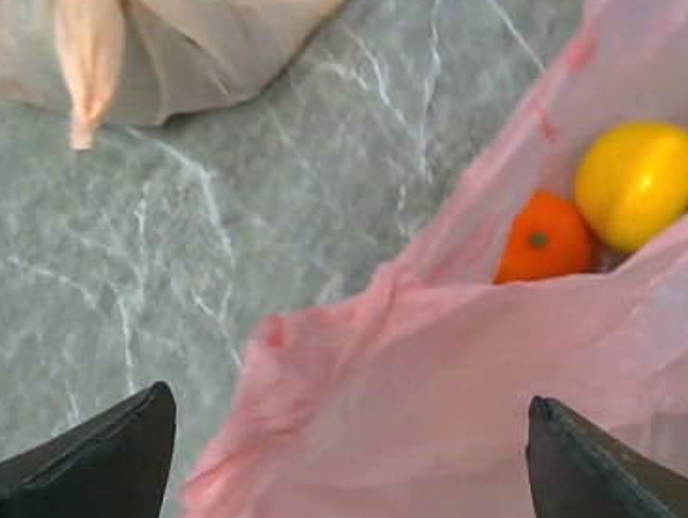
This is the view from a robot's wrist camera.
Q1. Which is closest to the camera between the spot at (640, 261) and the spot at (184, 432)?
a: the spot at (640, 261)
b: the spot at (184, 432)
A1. a

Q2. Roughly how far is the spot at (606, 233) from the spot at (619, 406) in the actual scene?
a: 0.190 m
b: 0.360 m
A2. a

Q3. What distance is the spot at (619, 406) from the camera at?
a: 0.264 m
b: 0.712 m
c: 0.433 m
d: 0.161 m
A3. a

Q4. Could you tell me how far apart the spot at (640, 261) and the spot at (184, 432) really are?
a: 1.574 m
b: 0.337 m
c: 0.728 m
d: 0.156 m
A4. b

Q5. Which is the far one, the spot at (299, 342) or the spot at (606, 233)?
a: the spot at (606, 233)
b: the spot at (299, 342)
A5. a

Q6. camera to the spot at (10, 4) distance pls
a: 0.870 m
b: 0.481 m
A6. b

